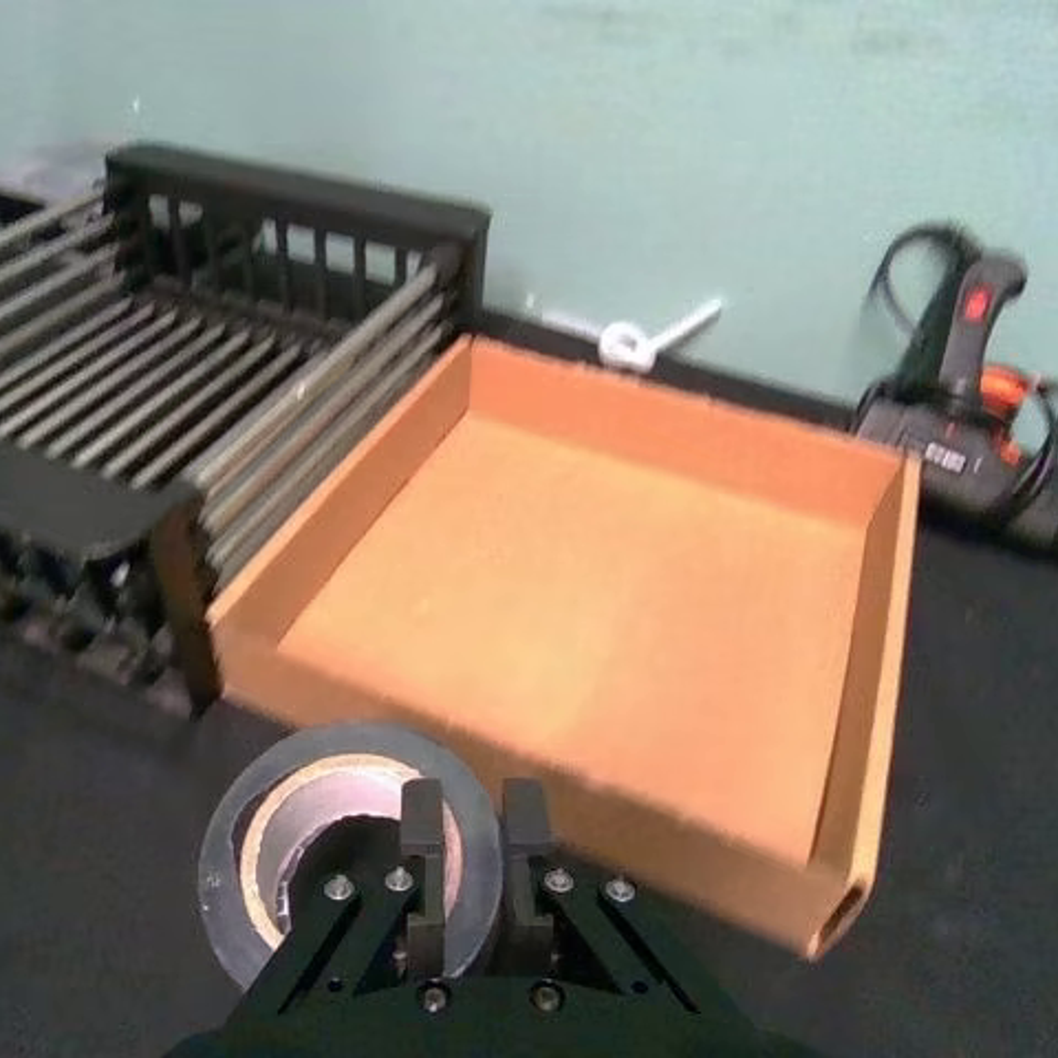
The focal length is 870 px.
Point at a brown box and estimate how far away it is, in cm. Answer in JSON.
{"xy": [624, 589], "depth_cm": 34.1}
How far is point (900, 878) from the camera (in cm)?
25.3
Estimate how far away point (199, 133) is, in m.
0.553
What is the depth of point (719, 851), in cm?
22.8
